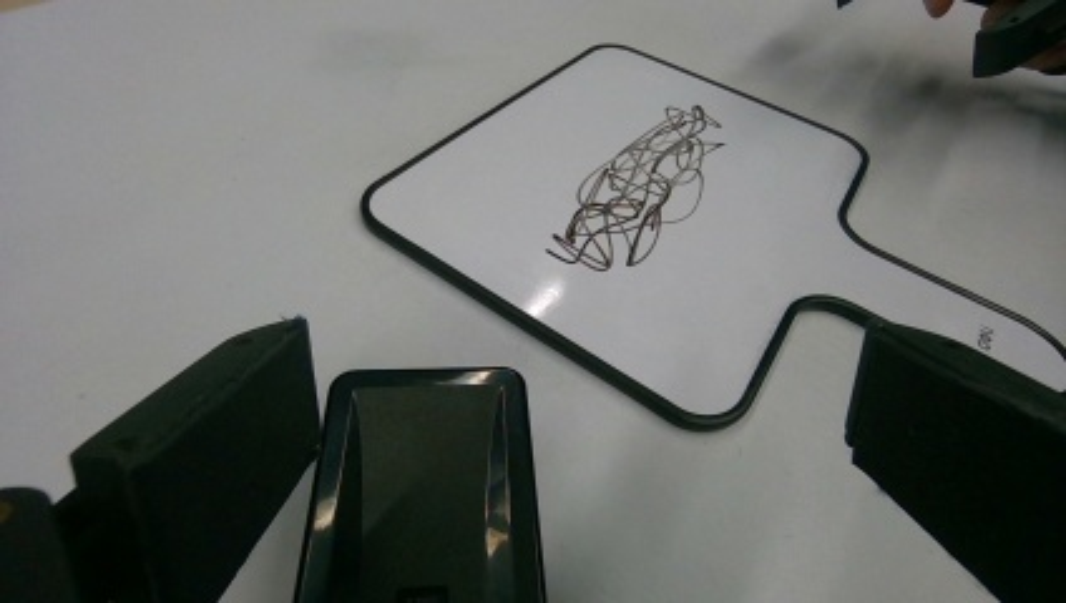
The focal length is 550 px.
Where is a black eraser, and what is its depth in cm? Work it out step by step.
Position in the image: (421, 491)
Endpoints: (315, 484), (534, 484)
Span in the image = 534 - 315 = 219 px
True span ≈ 4.7 cm
Depth = focal length * true span / span in the image = 550 * 4.7 / 219 = 11.8 cm
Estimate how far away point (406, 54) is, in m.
0.30
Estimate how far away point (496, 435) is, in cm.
12.8
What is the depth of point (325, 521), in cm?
11.3
